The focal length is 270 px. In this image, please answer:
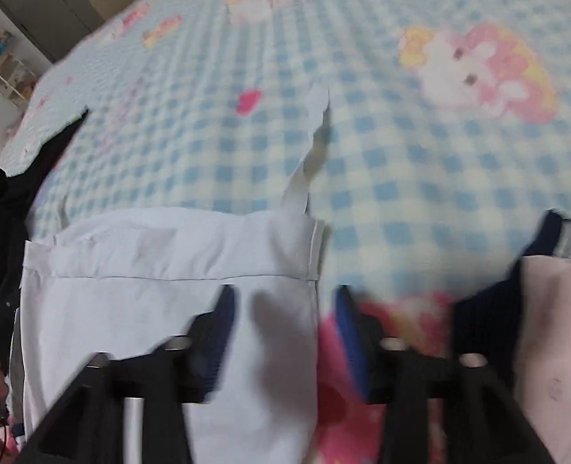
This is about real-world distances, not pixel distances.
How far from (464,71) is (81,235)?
0.422 meters

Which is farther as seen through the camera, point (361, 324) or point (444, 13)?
point (444, 13)

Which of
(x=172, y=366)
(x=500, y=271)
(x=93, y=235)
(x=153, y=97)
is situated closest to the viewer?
(x=172, y=366)

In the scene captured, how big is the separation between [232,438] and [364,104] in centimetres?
26.0

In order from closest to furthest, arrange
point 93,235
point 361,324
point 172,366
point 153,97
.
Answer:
point 172,366 < point 361,324 < point 93,235 < point 153,97

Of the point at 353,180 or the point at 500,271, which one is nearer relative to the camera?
the point at 500,271

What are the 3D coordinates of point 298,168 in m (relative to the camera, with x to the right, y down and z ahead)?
(0.009, -0.047, 0.197)

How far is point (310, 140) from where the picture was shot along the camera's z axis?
202 millimetres

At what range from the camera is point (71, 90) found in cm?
50.5

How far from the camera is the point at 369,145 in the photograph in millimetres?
183

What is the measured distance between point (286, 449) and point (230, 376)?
0.057 m

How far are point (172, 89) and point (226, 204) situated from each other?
0.215m

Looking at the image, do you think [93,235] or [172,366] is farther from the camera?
[93,235]

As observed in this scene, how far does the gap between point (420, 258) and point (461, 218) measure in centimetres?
4.1

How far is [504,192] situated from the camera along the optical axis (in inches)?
5.56

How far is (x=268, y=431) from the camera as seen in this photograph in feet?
0.427

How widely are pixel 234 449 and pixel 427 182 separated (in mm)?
214

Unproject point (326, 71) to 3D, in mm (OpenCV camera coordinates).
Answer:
(39, -151, 224)

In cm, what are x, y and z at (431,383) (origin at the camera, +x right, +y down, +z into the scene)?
(4.3, 4.6, 6.4)

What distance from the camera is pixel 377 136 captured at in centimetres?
18.4

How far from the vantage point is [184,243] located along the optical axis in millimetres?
195

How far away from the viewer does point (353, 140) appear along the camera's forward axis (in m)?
0.189

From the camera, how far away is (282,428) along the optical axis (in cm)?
12.9
